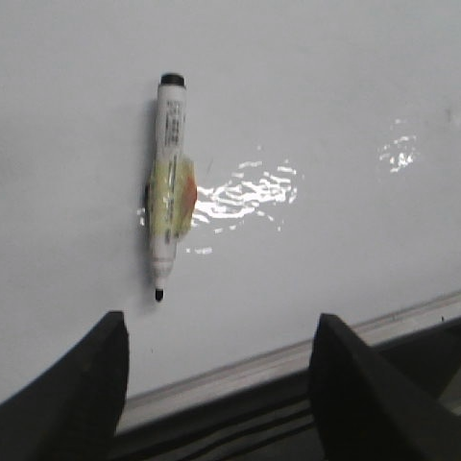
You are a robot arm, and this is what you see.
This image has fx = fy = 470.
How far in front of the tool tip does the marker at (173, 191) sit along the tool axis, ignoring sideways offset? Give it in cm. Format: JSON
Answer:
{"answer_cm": 15.1}
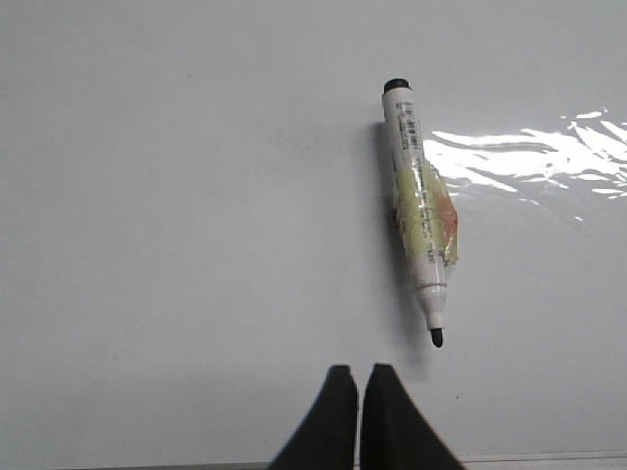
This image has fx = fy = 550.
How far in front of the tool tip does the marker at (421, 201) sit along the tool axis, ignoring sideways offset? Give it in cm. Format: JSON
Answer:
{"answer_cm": 14.3}
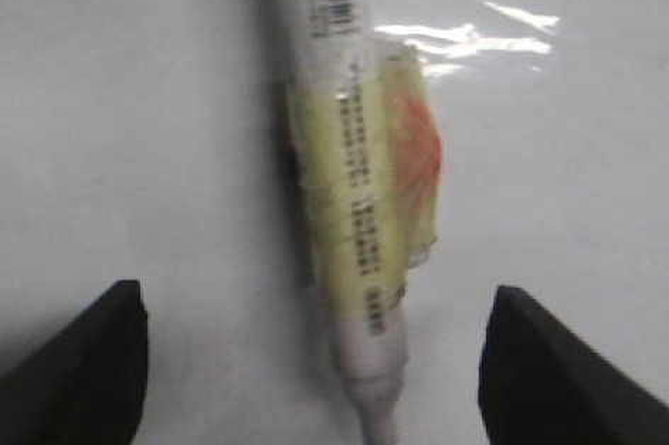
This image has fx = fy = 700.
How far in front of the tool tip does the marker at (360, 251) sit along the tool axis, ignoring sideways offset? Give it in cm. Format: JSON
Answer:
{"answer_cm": 1.5}
